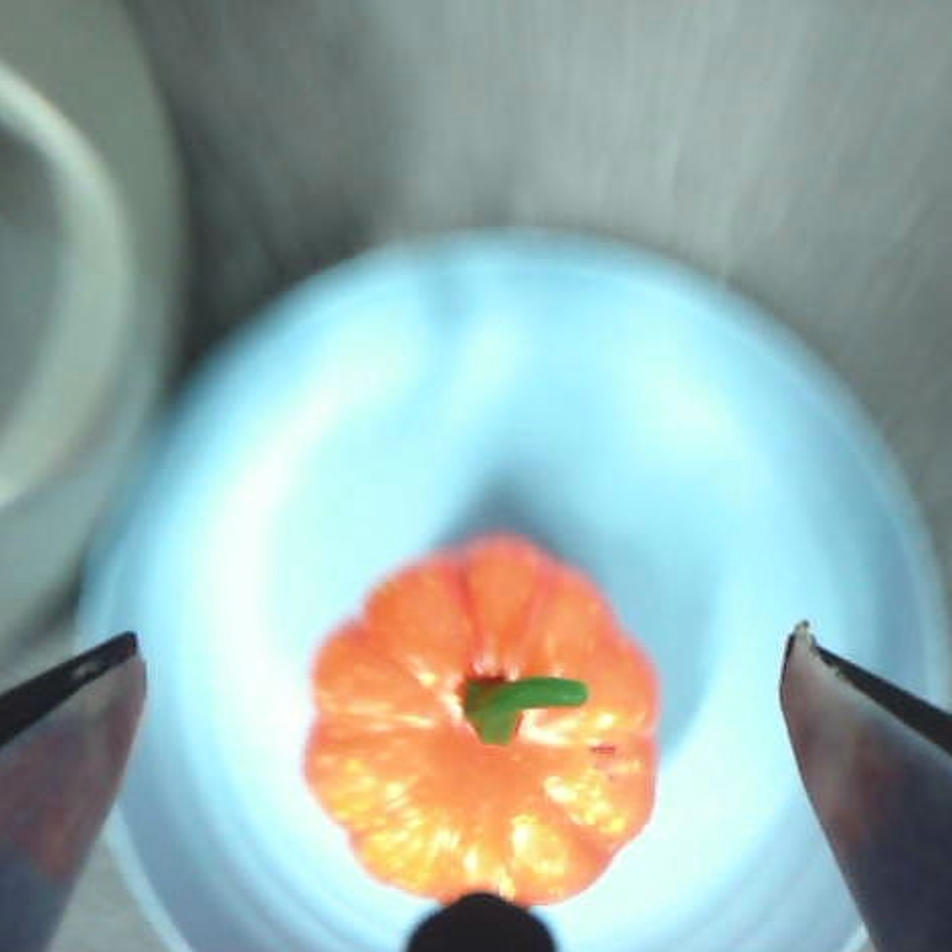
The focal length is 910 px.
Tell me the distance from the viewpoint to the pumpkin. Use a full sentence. From the viewpoint of this photo, the pumpkin is 18.3 cm away.
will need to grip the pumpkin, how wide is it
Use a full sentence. The physical width of the pumpkin comes out to 7.0 cm.
